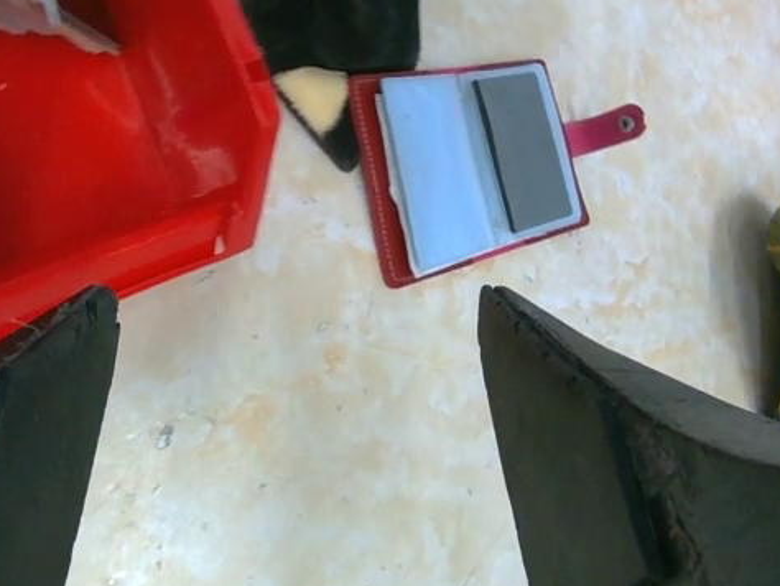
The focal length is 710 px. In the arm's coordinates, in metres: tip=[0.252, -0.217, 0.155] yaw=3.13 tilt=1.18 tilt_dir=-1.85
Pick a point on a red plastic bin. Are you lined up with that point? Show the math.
Red plastic bin: at (63, 165)
Where the gripper would land if lowered vertically: (89, 336)
Offset right in the picture ~ -0.016 m
Offset up in the picture ~ 0.063 m
Picture right, in the arm's axes = (cos(yaw), sin(yaw)) = (cos(3.13), sin(3.13)) = (-1.000, 0.012)
Picture up, in the arm's axes = (-sin(yaw), cos(yaw)) = (-0.012, -1.000)
Move = offset right * picture right + offset up * picture up = -0.016 * (-1.000, 0.012) + 0.063 * (-0.012, -1.000) = (0.015, -0.063) m
New position = tip + move = (0.252, -0.217) + (0.015, -0.063) = (0.267, -0.280) m
Distance to move = sqrt(0.015**2 + (-0.063)**2) = 0.065 m
Lined up (within 0.02 m)? 0.065 >= 0.02, so no
